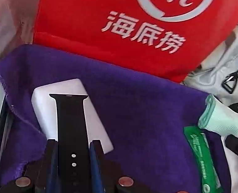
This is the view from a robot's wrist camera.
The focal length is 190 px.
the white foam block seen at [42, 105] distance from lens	15.7cm
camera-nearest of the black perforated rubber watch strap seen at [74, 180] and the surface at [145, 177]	The black perforated rubber watch strap seen at [74, 180]
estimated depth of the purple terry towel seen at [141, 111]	24.7cm
